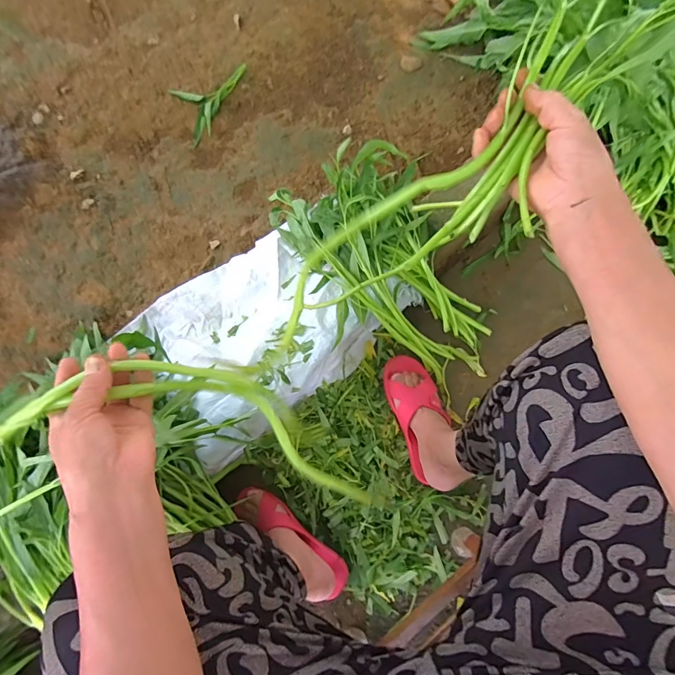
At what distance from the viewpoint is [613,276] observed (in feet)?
1.070

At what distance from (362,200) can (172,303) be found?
1.375 feet

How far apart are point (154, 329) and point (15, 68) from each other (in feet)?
2.692

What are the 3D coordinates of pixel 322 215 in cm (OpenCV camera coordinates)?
(-2.8, -20.4, 70.7)

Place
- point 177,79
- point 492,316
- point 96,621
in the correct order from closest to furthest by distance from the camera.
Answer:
point 96,621, point 492,316, point 177,79

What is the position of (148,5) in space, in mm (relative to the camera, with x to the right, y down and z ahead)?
(-495, -857, 1093)

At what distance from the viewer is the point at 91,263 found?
85.4 cm

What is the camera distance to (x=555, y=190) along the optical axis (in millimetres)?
357

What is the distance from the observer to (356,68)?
1.017 m

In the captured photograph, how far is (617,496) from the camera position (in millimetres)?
325

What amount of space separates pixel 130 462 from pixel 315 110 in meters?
0.936

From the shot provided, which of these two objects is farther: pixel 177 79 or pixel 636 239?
pixel 177 79

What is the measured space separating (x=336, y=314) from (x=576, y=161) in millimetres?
415

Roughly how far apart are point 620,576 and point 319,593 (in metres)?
0.425

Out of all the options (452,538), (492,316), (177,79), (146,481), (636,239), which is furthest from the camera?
(177,79)

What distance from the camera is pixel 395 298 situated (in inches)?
28.99

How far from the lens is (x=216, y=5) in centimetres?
108.6

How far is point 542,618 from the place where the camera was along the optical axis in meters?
0.338

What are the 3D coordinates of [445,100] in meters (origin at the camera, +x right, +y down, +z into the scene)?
(0.239, -0.531, 0.973)

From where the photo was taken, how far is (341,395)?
0.779 meters

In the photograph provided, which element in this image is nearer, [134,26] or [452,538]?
[452,538]

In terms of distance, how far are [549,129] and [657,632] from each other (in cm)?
41.1
